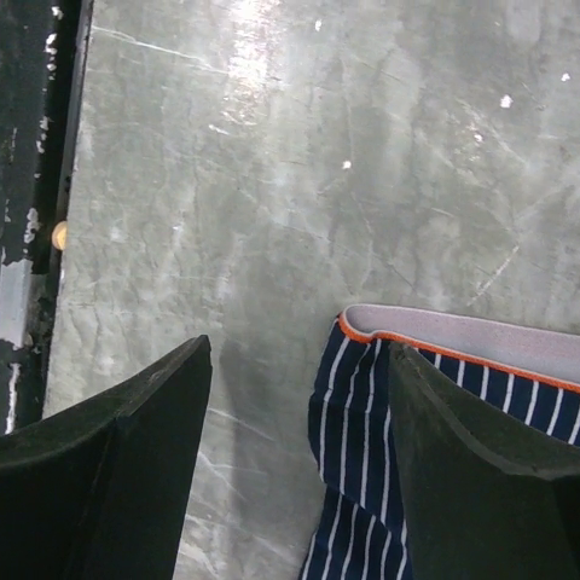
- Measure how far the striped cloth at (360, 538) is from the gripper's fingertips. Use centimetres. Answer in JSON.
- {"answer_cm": 7}
